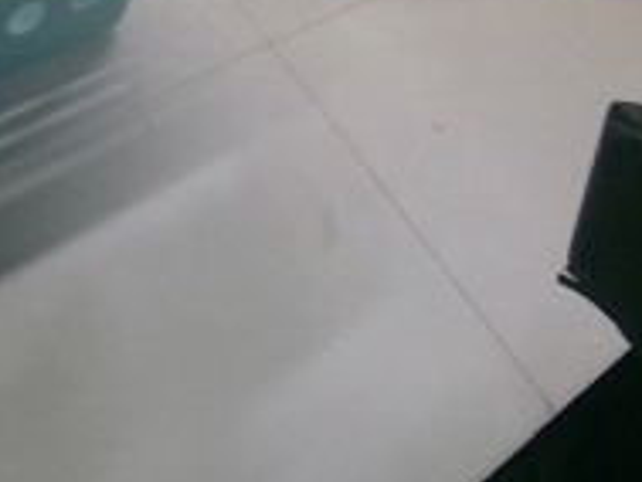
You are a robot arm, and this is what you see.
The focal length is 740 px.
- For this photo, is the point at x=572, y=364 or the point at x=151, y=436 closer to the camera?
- The point at x=151, y=436
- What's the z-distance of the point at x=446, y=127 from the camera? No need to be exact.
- 200 millimetres
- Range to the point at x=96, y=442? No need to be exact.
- 136 millimetres
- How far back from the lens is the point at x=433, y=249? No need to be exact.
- 183 millimetres
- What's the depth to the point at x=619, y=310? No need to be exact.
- 91 millimetres
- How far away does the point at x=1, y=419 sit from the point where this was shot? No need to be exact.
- 131 millimetres
